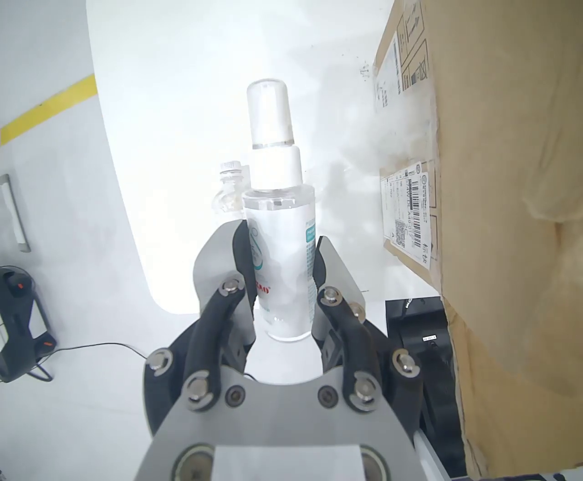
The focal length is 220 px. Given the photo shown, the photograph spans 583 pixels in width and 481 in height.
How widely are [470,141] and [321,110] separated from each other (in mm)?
225

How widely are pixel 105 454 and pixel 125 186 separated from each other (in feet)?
7.862

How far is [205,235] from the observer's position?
349mm

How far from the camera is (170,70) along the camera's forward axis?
301 mm

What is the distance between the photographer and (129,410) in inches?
53.36

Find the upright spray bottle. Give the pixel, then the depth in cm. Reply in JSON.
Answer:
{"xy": [278, 215], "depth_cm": 10.1}

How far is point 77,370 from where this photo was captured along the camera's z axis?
1366 millimetres

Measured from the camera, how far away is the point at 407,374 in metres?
0.068

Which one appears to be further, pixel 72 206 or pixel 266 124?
pixel 72 206

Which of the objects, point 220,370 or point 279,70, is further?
point 279,70

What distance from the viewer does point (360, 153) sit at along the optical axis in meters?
0.285

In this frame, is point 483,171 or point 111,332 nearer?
point 483,171

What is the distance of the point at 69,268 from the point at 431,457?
5.969 ft

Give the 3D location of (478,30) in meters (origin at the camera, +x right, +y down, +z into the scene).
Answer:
(0.080, -0.087, 0.077)

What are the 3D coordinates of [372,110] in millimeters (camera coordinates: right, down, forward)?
(113, -168, 271)

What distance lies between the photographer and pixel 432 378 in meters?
0.667

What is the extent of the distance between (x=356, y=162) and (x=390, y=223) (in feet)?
0.306

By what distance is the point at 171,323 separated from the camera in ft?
3.791
